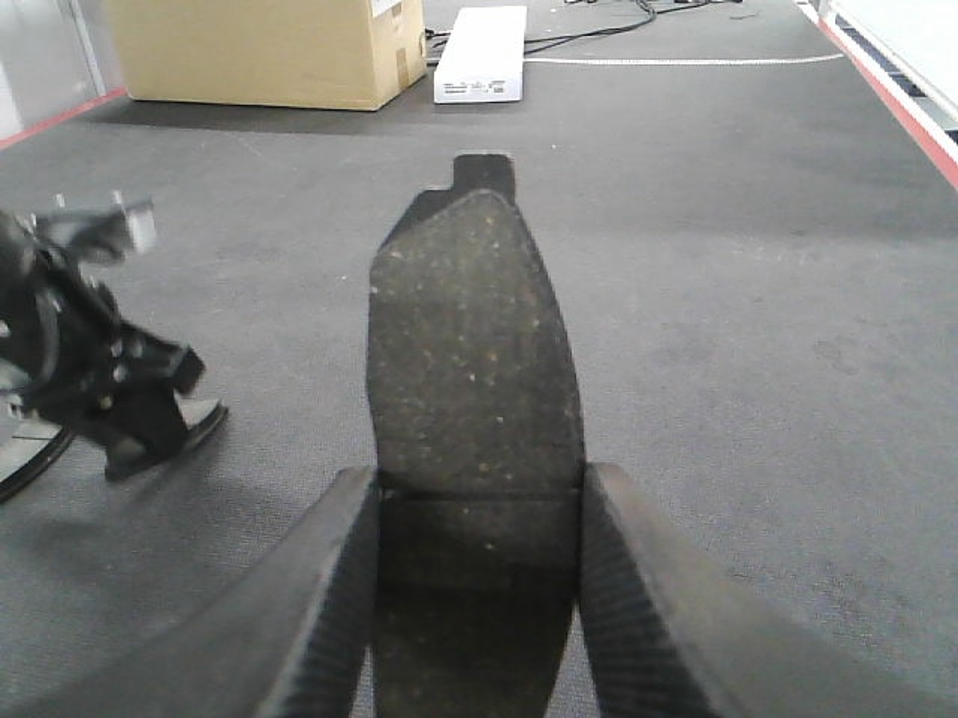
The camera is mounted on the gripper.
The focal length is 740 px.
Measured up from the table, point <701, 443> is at 0.0 cm.
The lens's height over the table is 33.4 cm.
